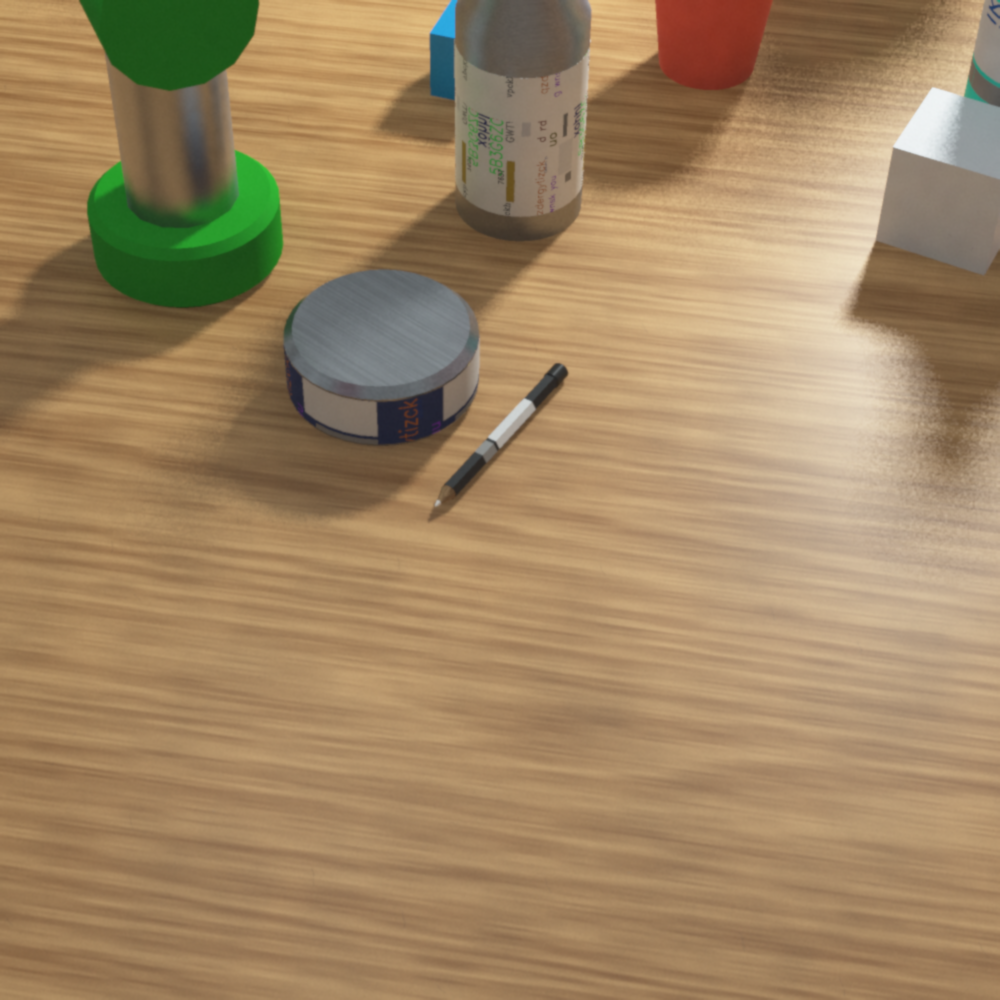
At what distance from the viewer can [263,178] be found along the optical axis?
926 mm

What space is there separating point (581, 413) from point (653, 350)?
5.4 centimetres

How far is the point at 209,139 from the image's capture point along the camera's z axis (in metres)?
0.873

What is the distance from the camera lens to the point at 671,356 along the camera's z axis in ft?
2.936

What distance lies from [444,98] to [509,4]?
0.168m

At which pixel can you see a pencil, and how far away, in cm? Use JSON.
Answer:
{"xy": [502, 433], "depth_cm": 84.8}

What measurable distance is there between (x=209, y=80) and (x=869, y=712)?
37.9 centimetres

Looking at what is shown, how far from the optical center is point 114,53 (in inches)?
31.87

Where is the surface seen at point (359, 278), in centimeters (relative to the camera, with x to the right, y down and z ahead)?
(-6.2, -9.8, 87.6)

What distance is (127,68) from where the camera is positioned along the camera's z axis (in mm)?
817

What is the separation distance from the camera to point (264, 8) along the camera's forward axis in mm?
1091

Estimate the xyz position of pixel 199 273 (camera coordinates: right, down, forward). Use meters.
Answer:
(-0.136, -0.103, 0.896)

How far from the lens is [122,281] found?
35.74 inches

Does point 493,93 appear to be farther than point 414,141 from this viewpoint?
No

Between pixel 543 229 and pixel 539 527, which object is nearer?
pixel 539 527

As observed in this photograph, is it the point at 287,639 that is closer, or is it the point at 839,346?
the point at 287,639

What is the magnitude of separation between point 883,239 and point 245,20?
1.074ft

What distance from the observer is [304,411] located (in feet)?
2.797
